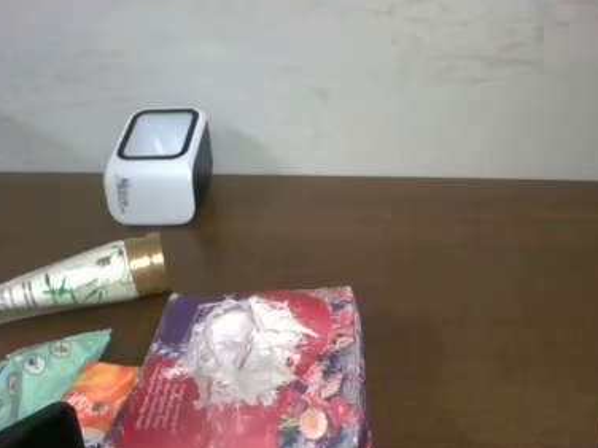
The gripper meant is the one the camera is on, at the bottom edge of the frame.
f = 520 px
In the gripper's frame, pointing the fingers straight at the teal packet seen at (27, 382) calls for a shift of 178 millimetres left and 123 millimetres down.
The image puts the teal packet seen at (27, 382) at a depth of 293 millimetres.
